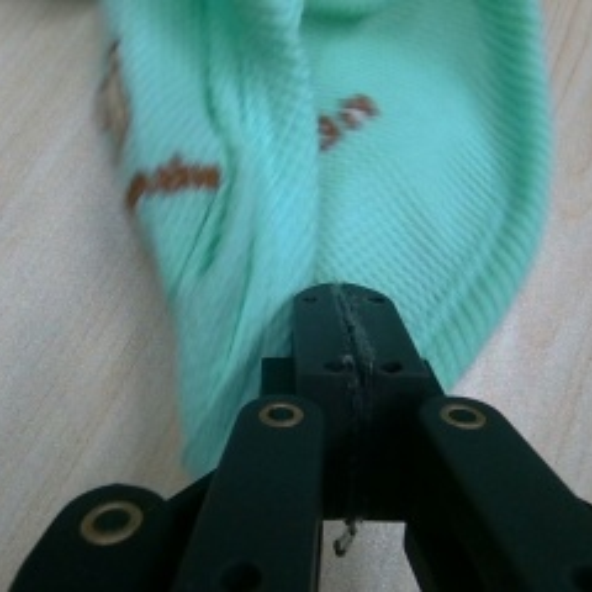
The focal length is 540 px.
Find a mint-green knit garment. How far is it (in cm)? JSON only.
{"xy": [336, 161], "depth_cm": 11.2}
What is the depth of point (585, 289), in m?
0.133
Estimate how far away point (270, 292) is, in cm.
9.6
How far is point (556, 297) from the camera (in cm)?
13.0
